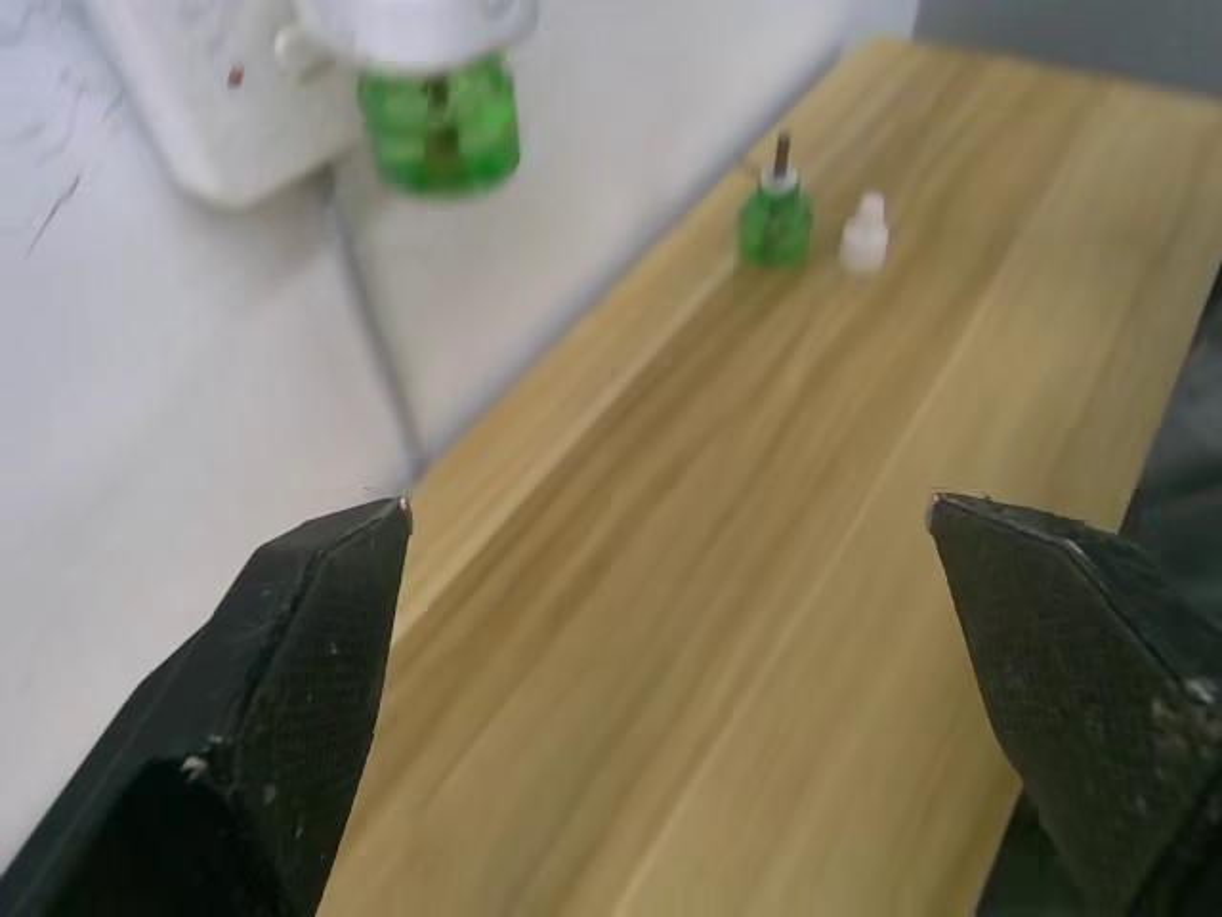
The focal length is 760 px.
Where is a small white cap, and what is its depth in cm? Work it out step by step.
Location: (863, 228)
Opposite edges: (863, 195), (863, 274)
Apparent span = 274 - 195 = 79 px
Real span ≈ 4.4 cm
Distance from the camera = focal length × real span / apparent span = 760 × 4.4 / 79 = 42.3 cm
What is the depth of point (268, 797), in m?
0.062
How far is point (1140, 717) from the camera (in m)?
0.064
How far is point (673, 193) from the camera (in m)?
0.479
